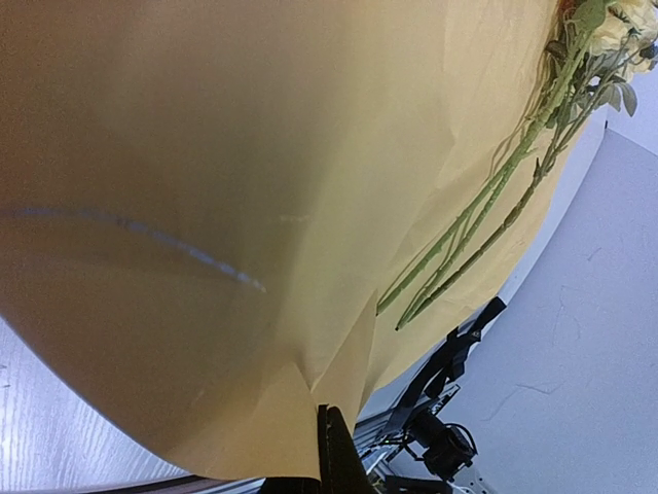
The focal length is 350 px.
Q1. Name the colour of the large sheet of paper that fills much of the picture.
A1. Yellowish tan

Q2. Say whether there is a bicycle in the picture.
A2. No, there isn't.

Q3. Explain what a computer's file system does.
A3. A file system organises how data is stored, named and retrieved on a storage device.

Q4. Measured from the camera, is the spot at pixel (594,326) farther than the stems at (483,216)?
A4. yep

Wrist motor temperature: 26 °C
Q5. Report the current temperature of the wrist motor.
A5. The wrist motor is at 26 °C.

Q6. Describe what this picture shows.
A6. A large yellowish-tan sheet of paper fills much of the view, with pale flowers on long green stems lying on it and some black equipment near a plain pale surface below.

